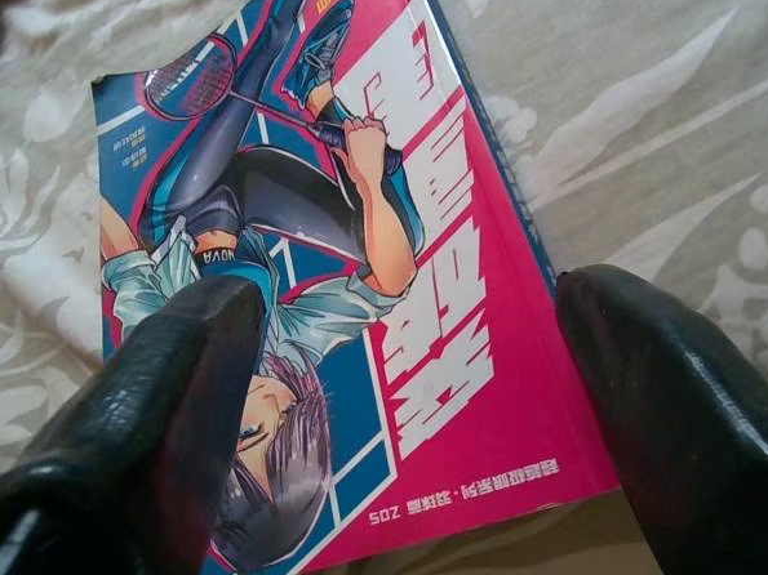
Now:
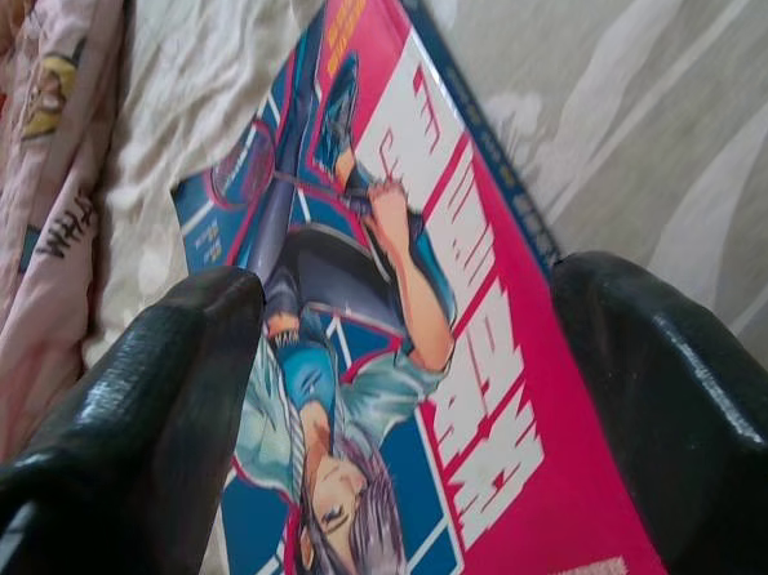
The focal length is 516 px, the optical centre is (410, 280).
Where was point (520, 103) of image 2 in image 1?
[517, 112]
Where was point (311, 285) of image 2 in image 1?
[258, 206]
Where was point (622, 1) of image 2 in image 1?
[631, 68]
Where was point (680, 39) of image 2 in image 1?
[665, 119]
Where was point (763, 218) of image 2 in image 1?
[677, 282]
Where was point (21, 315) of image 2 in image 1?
out of view
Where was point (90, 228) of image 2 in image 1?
out of view
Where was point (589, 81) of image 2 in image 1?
[583, 121]
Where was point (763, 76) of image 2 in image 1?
[714, 175]
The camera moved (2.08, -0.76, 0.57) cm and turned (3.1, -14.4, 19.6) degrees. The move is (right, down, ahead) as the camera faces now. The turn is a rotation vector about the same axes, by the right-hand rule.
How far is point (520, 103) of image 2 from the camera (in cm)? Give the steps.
In image 1: (517, 112)
Lens distortion: small
Without the rotation = (517, 112) rotated by (-3.1, 14.4, -19.6) degrees = (593, 81)
Parallax in x = 593 − 520 = 73 px
Pixels from centre = 593 − 410 = 183 px
Depth = (focal length × move right − pixels from centre × move ahead) ÷ parallax = (516 × 2.08 − 183 × 0.57) ÷ 73 = (1073.28 − 104.31) ÷ 73 = 968.97 ÷ 73 = 13.3 cm
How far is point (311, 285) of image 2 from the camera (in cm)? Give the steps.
In image 1: (258, 206)
Lens distortion: small
Without the rotation = (258, 206) rotated by (-3.1, 14.4, -19.6) degrees = (379, 268)
Parallax in x = 379 − 311 = 68 px
Pixels from centre = 379 − 410 = -31 px
Depth = (focal length × move right − pixels from centre × move ahead) ÷ parallax = (516 × 2.08 − (-31) × 0.57) ÷ 68 = (1073.28 − (-17.67)) ÷ 68 = 1090.95 ÷ 68 = 16.0 cm
